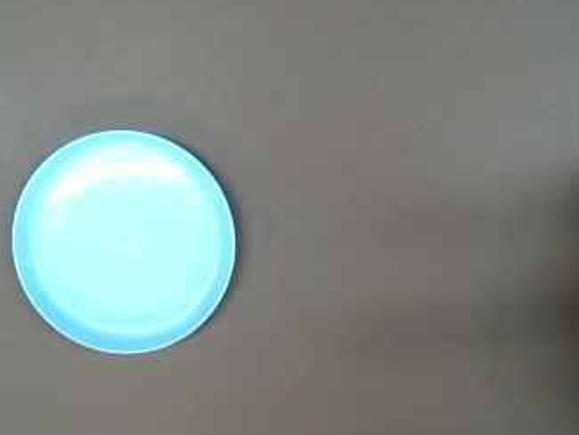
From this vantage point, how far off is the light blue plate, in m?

Around 0.583 m.

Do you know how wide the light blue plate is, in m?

0.186 m or so.

